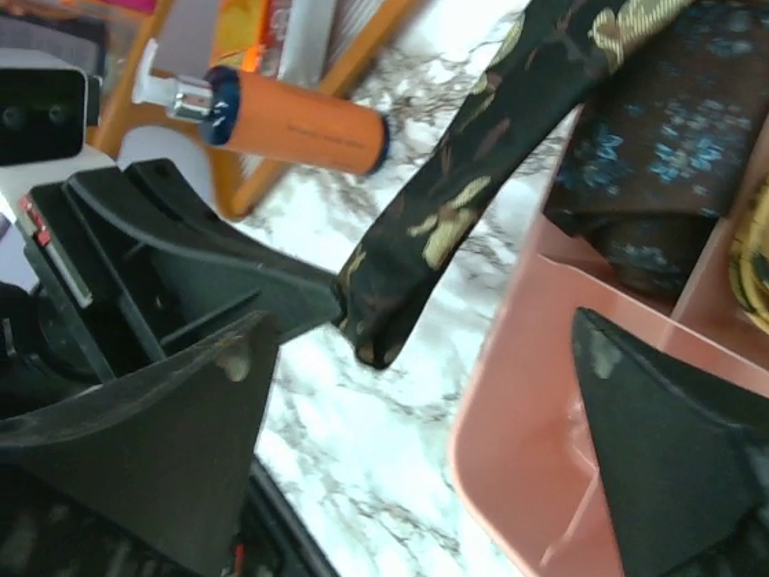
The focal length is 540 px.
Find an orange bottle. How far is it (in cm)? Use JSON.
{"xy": [245, 112], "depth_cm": 35.6}
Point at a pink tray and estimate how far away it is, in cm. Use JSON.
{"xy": [521, 453], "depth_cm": 26.7}
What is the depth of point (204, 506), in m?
0.103
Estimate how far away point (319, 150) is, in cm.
40.2
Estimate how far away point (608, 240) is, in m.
0.211
